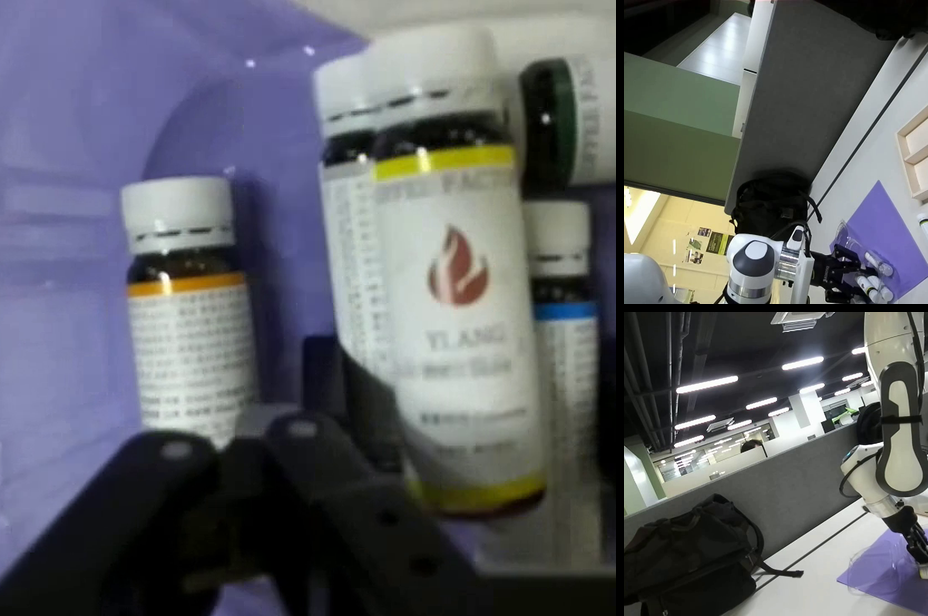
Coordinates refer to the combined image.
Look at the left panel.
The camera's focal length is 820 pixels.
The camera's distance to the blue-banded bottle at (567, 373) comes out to 15.1 centimetres.
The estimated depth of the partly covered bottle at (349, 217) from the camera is 15.0 centimetres.
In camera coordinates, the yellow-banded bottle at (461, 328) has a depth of 13.6 centimetres.
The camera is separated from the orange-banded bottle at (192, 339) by 16.1 centimetres.
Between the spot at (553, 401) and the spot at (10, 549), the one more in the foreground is the spot at (553, 401).
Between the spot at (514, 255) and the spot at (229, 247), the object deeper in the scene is the spot at (229, 247).
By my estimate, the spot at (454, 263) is 13.5 centimetres from the camera.
